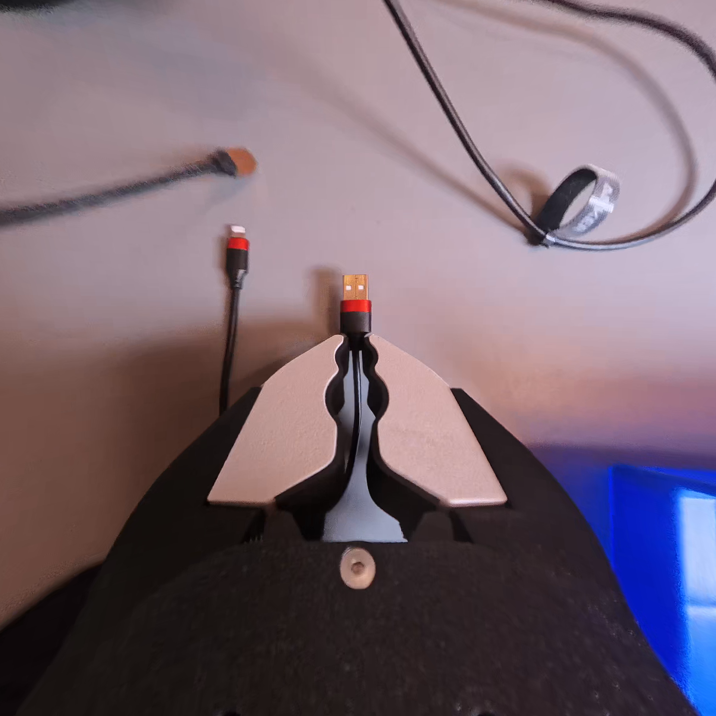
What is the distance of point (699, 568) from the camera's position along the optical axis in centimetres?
9.5

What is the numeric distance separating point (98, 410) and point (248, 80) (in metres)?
0.198

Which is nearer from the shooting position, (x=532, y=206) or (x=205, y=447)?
(x=205, y=447)

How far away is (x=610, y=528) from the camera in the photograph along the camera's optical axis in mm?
137

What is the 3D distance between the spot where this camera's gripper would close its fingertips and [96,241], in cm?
15.4

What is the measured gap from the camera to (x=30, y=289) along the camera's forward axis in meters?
0.163

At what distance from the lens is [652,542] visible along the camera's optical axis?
0.105m

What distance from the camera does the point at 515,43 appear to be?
0.166 metres

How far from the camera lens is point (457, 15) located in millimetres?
167

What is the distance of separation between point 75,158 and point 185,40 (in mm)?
91

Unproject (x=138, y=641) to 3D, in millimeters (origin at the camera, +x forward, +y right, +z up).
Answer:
(42, -31, -40)

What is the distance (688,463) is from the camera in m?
0.147

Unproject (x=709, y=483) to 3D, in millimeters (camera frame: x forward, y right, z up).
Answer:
(91, 106, -38)

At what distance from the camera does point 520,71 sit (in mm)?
164

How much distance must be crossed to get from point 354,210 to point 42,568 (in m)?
0.244

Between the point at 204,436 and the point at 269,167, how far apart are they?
0.498ft

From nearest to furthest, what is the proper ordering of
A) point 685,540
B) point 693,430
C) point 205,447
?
point 205,447, point 685,540, point 693,430

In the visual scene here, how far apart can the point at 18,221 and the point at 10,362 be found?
3.08 inches

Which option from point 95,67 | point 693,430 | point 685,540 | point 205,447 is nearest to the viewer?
point 205,447

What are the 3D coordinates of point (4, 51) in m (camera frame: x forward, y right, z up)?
(0.173, -0.203, 0.176)

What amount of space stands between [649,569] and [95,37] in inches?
14.49

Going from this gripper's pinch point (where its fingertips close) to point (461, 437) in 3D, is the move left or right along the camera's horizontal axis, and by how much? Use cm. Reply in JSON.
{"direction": "right", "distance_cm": 2.7}

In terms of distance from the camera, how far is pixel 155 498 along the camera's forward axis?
0.209 ft

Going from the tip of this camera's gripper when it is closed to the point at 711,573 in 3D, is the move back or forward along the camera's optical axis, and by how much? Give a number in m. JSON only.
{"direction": "back", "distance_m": 0.049}

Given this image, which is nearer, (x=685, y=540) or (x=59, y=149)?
(x=685, y=540)

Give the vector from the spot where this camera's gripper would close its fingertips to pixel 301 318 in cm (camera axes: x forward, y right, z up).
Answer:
(1.4, -2.9, 1.3)

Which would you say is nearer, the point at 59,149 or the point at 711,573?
the point at 711,573
